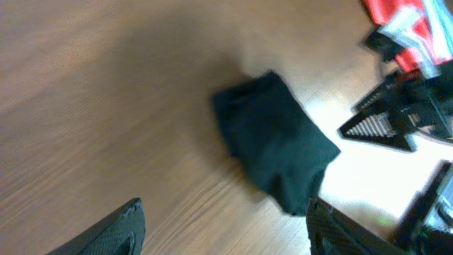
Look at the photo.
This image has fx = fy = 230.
Moving straight along its axis, the tool tip reaches the level of the cloth at pixel (x=285, y=152) after 22cm.
The cloth at pixel (x=285, y=152) lies to the gripper's right.
